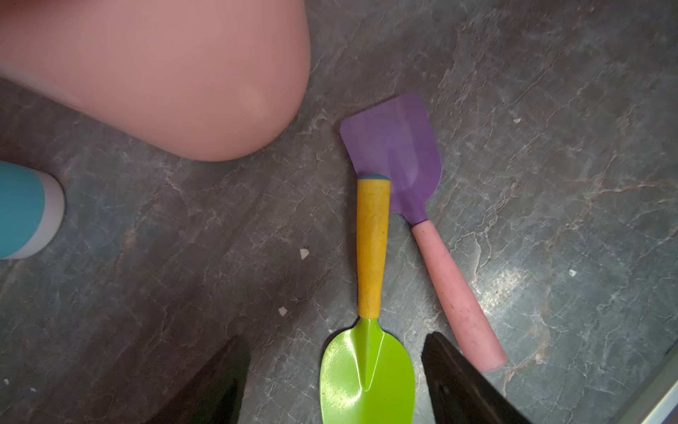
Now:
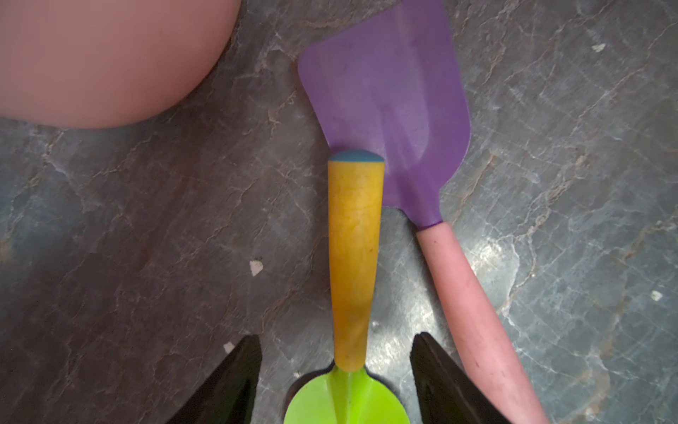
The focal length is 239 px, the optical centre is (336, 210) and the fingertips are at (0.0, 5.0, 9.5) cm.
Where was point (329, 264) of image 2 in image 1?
[356, 243]
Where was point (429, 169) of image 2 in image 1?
[418, 189]
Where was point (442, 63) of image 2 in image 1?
[422, 128]
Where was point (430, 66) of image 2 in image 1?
[416, 129]
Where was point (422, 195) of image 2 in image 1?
[414, 204]
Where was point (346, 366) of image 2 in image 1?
[367, 314]
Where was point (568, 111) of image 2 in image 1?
[502, 156]
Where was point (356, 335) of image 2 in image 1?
[374, 291]
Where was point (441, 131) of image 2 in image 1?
[424, 166]
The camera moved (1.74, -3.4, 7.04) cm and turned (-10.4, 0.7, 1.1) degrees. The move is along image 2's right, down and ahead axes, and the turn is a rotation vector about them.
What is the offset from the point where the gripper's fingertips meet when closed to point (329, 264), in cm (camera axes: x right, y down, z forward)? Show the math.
In image 1: (356, 243)
Lens distortion: small
With the camera's turn undone = (356, 243) rotated by (10.4, -0.7, -1.1) degrees = (353, 199)
Shift in y = 199 - 264 = -65 px
Pixels from centre = 199 - 210 = -11 px
Depth = (focal length * move down - pixels from centre * move ahead) / shift = (239 * (-3.4) - (-11) * 7.04) / (-65) = (-812.6 - (-77.44)) / (-65) = -735.16 / (-65) = 11.3 cm
Right of the camera ≈ -0.3 cm
Down from the camera ≈ 2.4 cm
Offset = (right, down, depth) - fingertips = (-0.3, 2.4, 11.3) - (0.0, 5.0, 9.5) = (-0.3, -2.6, 1.8) cm
Between the fingers? no
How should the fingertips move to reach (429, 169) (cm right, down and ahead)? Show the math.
In image 1: (418, 189)
Lens distortion: small
With the camera's turn undone = (418, 189) rotated by (10.4, -0.7, -1.1) degrees = (417, 143)
Shift in y = 143 - 169 = -26 px
Pixels from centre = 143 - 210 = -67 px
Depth = (focal length * move down - pixels from centre * move ahead) / shift = (239 * (-3.4) - (-67) * 7.04) / (-26) = (-812.6 - (-471.68)) / (-26) = -340.92 / (-26) = 13.1 cm
Right of the camera = (x - centre x) * depth / focal length = (429 - 336) * 13.1 / 239 = 5.1 cm
Down from the camera = (y - centre y) * depth / focal length = (169 - 210) * 13.1 / 239 = -2.2 cm
Offset = (right, down, depth) - fingertips = (5.1, -2.2, 13.1) - (0.0, 5.0, 9.5) = (5.1, -7.2, 3.6) cm
Between the fingers? no
